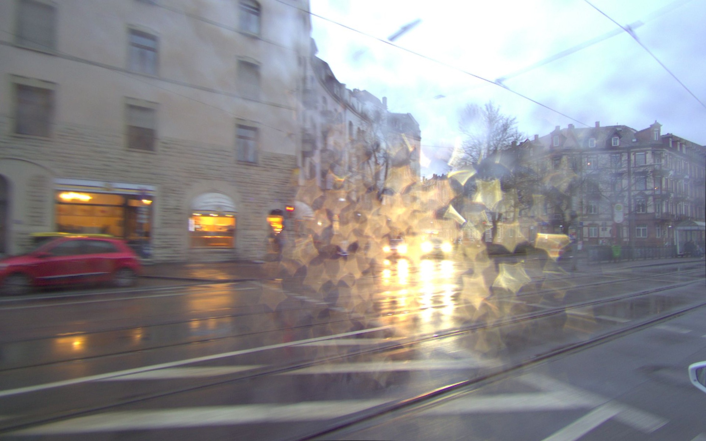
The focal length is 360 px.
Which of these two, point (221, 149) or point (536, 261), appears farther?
point (221, 149)

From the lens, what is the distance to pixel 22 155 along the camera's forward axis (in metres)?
14.5

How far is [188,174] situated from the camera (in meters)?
18.0

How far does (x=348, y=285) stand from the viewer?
10686mm

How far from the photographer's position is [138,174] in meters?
16.8

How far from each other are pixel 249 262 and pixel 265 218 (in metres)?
3.78

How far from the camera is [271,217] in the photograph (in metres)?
24.1

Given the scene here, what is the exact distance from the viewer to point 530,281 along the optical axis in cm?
1749

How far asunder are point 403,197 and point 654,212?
39962 millimetres

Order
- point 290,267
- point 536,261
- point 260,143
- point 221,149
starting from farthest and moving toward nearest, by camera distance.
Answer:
point 260,143 > point 221,149 > point 536,261 > point 290,267

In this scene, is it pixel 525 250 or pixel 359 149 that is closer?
pixel 525 250

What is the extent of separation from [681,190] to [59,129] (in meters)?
85.7

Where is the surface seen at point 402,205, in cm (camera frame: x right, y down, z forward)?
(666, -233, 5098)

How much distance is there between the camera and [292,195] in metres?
21.3

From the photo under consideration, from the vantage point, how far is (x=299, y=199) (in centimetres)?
2538

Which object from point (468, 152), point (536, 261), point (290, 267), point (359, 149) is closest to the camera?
point (290, 267)

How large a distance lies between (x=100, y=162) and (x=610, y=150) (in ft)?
227

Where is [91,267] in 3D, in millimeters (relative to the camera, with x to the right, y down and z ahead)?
(-7952, 1276, 10894)

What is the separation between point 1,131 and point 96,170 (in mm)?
3250

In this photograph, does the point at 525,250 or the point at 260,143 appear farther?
the point at 260,143

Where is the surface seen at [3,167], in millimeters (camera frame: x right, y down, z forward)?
(-13765, -2083, 14160)

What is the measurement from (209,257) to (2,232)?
7843 mm

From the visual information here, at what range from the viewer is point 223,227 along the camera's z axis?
759 inches
